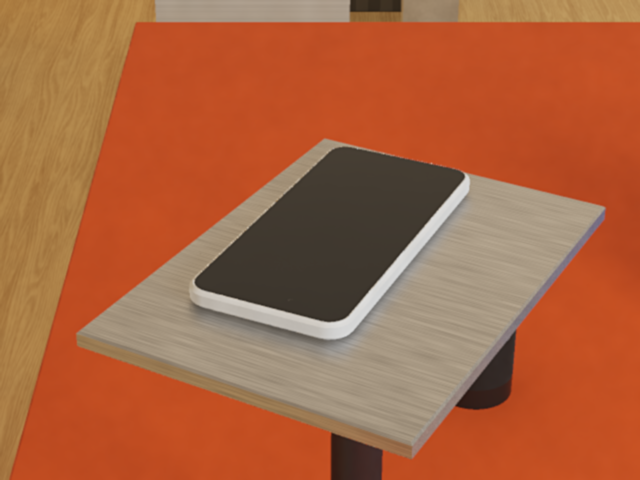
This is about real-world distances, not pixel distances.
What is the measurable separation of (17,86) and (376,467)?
2.430 metres

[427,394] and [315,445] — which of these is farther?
[315,445]

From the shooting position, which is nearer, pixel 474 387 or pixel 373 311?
pixel 373 311

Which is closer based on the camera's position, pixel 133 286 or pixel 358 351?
pixel 358 351

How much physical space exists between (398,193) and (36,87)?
240.5 cm

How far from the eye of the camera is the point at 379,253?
2.060 ft

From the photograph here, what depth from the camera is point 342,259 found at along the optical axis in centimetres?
62.3

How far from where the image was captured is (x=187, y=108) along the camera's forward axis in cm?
133.8

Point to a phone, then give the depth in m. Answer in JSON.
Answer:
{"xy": [331, 243], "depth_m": 0.635}

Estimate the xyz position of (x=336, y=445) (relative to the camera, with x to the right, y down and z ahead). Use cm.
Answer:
(0.8, 9.5, 67.6)

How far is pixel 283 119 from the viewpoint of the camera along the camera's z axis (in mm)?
1318

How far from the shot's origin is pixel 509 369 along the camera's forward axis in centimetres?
93.5

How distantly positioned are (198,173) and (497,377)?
1.288ft

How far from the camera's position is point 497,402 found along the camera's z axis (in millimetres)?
939

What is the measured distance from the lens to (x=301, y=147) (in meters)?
1.268

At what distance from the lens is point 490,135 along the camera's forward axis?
129.0 cm

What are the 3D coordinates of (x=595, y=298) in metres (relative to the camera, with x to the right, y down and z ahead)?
(0.199, 0.042, 1.055)

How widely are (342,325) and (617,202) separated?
25.49 inches
